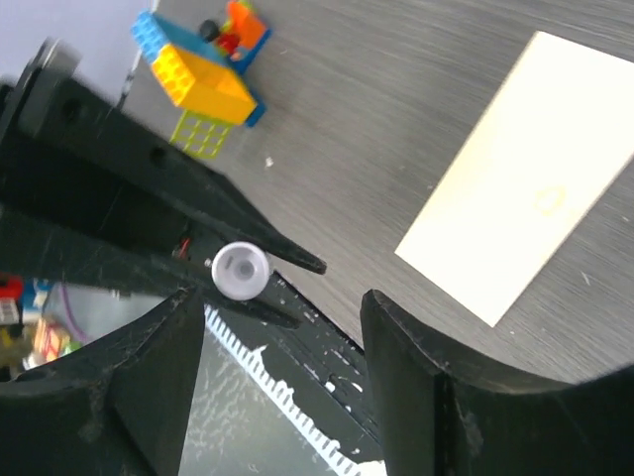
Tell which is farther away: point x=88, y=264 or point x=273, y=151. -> point x=273, y=151
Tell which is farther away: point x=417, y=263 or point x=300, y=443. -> point x=300, y=443
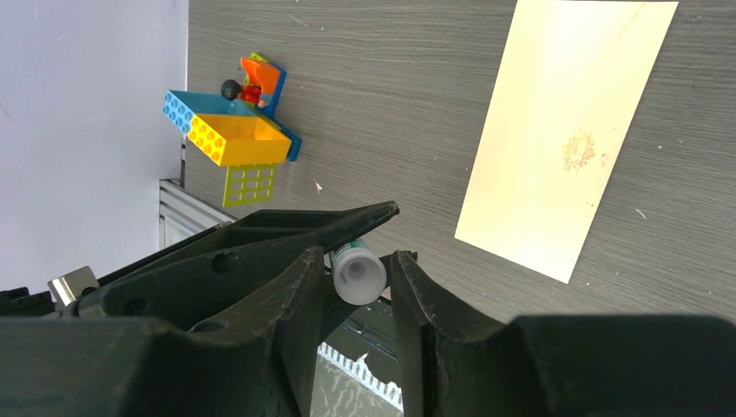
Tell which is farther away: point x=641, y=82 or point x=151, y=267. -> point x=641, y=82
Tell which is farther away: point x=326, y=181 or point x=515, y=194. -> point x=326, y=181
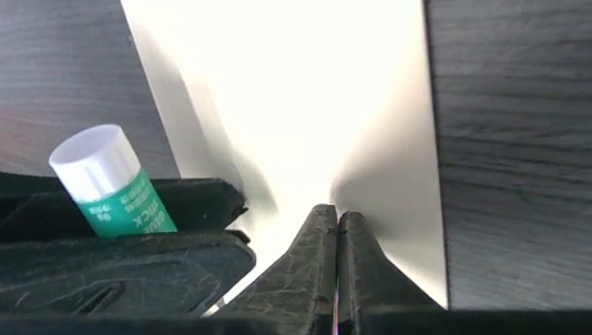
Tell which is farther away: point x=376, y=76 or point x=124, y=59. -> point x=124, y=59
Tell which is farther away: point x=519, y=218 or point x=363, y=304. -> point x=519, y=218
